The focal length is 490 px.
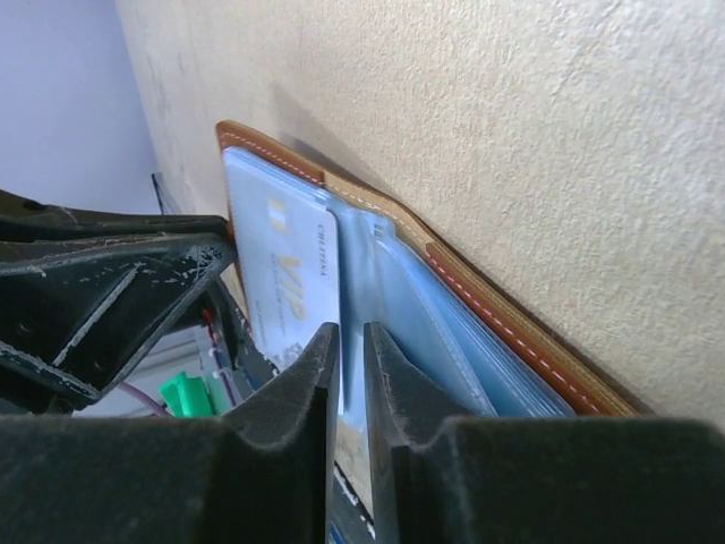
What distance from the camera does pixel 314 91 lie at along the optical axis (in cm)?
14.9

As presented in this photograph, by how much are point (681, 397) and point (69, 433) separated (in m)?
0.075

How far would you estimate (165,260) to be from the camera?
0.600 ft

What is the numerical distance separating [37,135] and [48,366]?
1.854ft

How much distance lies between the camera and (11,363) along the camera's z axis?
0.176 m

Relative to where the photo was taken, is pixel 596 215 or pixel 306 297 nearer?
pixel 596 215

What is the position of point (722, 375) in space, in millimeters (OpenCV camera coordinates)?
(46, 13, 63)

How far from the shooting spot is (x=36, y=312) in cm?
18.2

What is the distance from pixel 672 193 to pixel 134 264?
0.564 feet

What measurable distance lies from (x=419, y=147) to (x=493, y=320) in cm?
4.1

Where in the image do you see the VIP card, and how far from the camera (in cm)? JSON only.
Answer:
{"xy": [292, 266], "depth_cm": 16.1}

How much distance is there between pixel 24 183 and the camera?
0.629 m

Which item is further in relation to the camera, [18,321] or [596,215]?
[18,321]

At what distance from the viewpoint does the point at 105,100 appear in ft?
2.084

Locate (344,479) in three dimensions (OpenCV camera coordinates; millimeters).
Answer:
(-9, 106, 248)

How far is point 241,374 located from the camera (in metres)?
0.441

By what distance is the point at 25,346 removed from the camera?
177 millimetres

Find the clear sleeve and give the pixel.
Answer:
[382, 285]

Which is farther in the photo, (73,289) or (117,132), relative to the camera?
(117,132)
